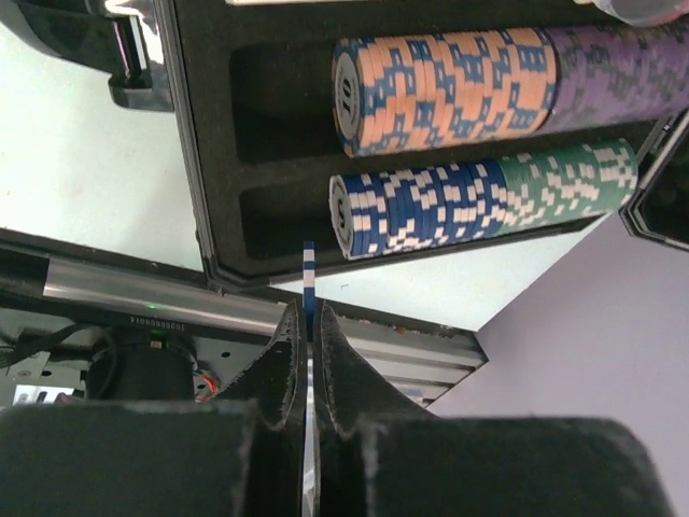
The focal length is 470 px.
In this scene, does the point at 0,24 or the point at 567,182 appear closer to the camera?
the point at 0,24

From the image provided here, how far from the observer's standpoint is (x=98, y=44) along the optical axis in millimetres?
131

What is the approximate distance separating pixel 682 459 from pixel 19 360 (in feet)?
1.42

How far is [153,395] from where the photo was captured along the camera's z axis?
0.810 feet

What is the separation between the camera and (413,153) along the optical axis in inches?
7.08

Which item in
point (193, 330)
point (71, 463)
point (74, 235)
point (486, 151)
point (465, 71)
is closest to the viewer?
point (71, 463)

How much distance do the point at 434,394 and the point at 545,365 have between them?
0.12 m

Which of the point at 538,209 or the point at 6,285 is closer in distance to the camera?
the point at 538,209

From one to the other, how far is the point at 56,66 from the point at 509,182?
183 mm

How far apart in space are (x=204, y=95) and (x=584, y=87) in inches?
5.02

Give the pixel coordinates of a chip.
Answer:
(308, 275)

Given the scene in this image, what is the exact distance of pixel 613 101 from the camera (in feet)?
0.56

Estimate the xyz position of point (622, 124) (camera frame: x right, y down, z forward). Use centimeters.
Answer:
(11.9, -5.8, 20.6)

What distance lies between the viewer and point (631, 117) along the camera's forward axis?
0.606ft

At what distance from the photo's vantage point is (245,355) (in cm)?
31.6

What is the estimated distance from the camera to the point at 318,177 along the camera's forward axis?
0.575ft

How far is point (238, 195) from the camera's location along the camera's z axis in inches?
6.71

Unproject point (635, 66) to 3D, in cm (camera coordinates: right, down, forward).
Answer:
(10.1, -6.7, 16.7)
